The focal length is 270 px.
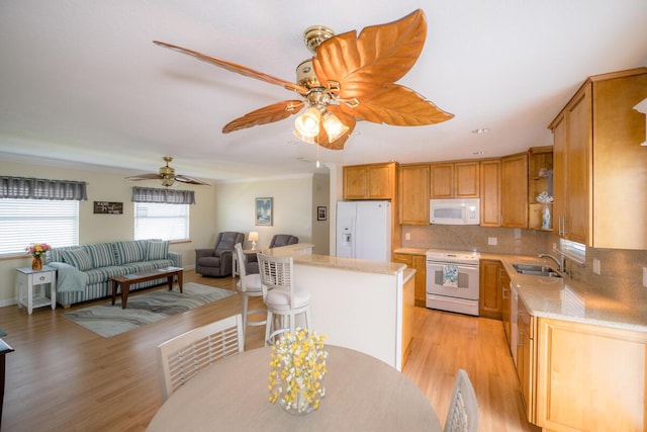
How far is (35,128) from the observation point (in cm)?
290

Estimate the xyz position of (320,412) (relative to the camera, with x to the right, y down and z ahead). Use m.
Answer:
(-0.01, 0.76, 1.07)

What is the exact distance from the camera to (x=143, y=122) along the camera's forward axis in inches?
104

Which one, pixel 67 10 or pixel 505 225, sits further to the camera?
pixel 505 225

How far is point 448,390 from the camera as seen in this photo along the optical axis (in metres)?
2.34

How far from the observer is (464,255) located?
13.6 feet

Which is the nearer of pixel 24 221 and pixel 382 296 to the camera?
pixel 382 296

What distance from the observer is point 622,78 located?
1.66m

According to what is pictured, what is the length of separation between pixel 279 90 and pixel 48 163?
521 centimetres

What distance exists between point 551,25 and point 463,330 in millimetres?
3371

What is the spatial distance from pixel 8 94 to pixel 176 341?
2.33 meters

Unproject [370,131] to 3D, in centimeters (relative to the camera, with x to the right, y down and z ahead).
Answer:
(48, -88, 283)

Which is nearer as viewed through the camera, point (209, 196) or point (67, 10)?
point (67, 10)

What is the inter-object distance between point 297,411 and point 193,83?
2.00m

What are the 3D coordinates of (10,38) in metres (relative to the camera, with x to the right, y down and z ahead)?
(-1.59, -0.90, 1.39)

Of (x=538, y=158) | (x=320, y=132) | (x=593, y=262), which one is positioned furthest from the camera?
(x=538, y=158)

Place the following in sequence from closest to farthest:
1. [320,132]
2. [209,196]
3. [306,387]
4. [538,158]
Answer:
[306,387], [320,132], [538,158], [209,196]

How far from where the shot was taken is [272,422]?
3.32 feet

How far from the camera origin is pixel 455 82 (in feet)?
5.85

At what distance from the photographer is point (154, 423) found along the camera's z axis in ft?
3.24

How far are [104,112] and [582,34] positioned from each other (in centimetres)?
333

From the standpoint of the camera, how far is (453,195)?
4336mm

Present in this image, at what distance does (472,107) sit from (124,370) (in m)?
3.92
